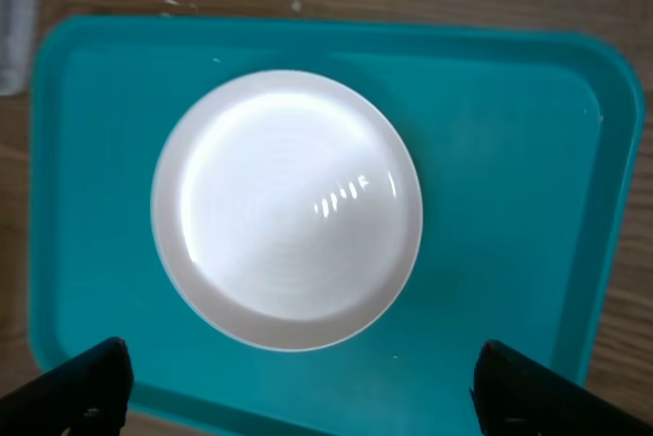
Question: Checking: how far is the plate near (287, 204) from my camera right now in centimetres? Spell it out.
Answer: Twenty-eight centimetres.

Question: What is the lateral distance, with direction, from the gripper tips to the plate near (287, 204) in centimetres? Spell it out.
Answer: Left by one centimetre.

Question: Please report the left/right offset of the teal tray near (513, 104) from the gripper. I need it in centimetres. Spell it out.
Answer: Right by thirteen centimetres.

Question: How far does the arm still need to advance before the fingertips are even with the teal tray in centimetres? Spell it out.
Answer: Eighteen centimetres.

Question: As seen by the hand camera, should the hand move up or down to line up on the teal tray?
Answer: Up.

